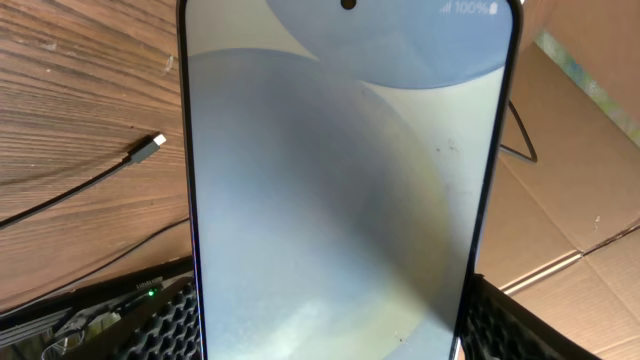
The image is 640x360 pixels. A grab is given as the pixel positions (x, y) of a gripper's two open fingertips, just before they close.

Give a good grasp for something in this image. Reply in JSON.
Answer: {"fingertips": [[112, 137], [162, 157]]}

